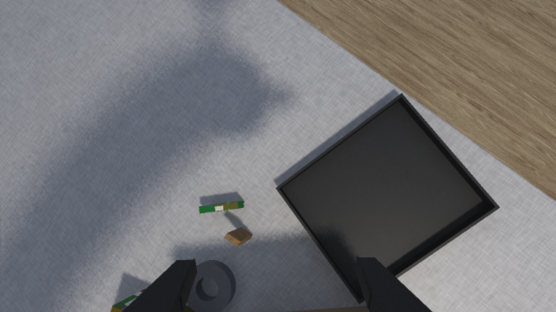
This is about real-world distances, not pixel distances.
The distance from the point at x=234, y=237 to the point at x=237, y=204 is 5 centimeters.
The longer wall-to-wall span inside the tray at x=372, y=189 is 19 centimeters.
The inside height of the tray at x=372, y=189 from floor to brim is 2 centimeters.
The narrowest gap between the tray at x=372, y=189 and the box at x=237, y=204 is 5 centimeters.
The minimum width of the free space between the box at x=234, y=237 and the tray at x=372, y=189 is 7 centimeters.
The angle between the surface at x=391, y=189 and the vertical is 90 degrees.
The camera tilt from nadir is 12 degrees.
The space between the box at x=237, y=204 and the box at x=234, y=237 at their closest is 3 centimeters.
